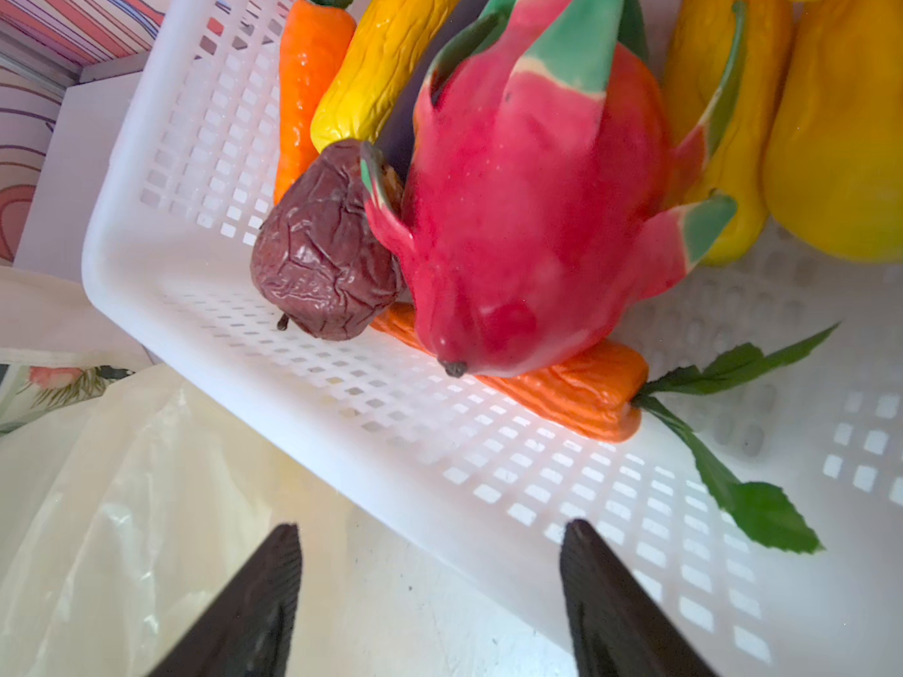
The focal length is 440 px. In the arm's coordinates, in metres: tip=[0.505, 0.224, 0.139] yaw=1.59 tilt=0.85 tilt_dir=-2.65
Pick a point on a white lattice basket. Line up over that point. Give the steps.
White lattice basket: at (440, 449)
Spot straight below the gripper: (475, 520)
Error right in the picture: about -0.018 m
Error up in the picture: about 0.016 m
Picture right, in the arm's axes = (cos(yaw), sin(yaw)) = (cos(1.59), sin(1.59)) = (-0.019, 1.000)
Picture up, in the arm's axes = (-sin(yaw), cos(yaw)) = (-1.000, -0.019)
Move = error right * picture right + error up * picture up = -0.018 * (-0.019, 1.000) + 0.016 * (-1.000, -0.019) = (-0.016, -0.018) m
Goal = tip + move = (0.505, 0.224) + (-0.016, -0.018) = (0.489, 0.206) m
Length of the move = sqrt((-0.016)^2 + (-0.018)^2) = 0.024 m
Lined up before the move (within 0.02 m)? 0.024 >= 0.02, so no
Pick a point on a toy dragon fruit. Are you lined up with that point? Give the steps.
Toy dragon fruit: at (521, 199)
Spot straight below the gripper: (475, 520)
Error right in the picture: about 0.021 m
Error up in the picture: about 0.081 m
Picture right, in the arm's axes = (cos(yaw), sin(yaw)) = (cos(1.59), sin(1.59)) = (-0.019, 1.000)
Picture up, in the arm's axes = (-sin(yaw), cos(yaw)) = (-1.000, -0.019)
Move = error right * picture right + error up * picture up = 0.021 * (-0.019, 1.000) + 0.081 * (-1.000, -0.019) = (-0.081, 0.019) m
Goal = tip + move = (0.505, 0.224) + (-0.081, 0.019) = (0.424, 0.243) m
Length of the move = sqrt((-0.081)^2 + 0.019^2) = 0.083 m
Lined up (within 0.02 m)? 0.083 >= 0.02, so no
